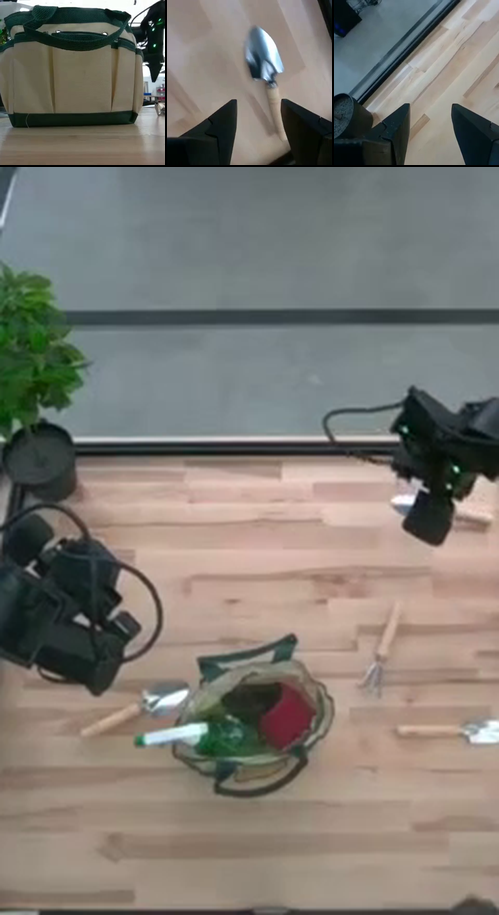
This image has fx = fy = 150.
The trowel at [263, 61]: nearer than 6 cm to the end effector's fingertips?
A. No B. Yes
A

